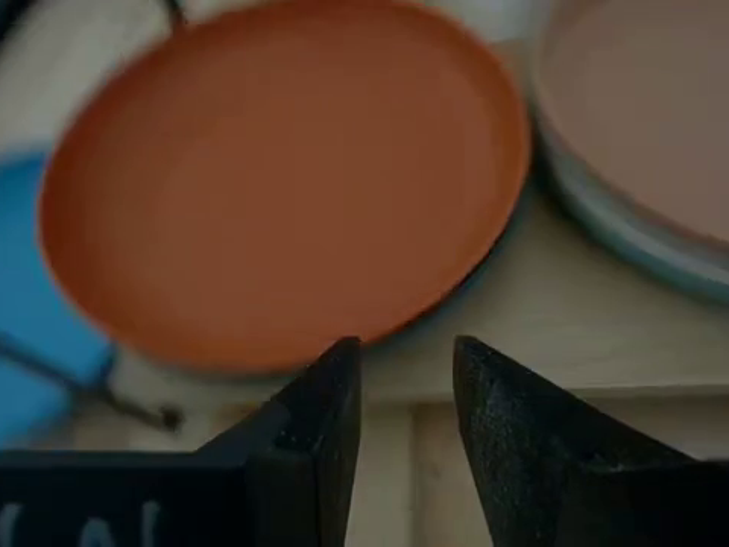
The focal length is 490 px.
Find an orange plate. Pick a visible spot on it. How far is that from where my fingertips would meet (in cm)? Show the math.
Where the fingertips would meet: pixel (416, 364), depth ≈ 11.0 cm
Orange plate: pixel (292, 161), depth ≈ 22.5 cm
Ahead = object depth - fingertip depth = 22.5 - 11.0 = 11.5 cm
Right of the fingertips ≈ -4.6 cm
Down from the fingertips ≈ -7.2 cm
Total distance = sqrt(ahead^2 + right^2 + down^2) = sqrt(11.5^2 + (-4.6)^2 + (-7.2)^2) = 14.3 cm
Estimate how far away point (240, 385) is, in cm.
19.1
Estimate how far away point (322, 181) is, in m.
0.218
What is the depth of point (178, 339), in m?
0.181
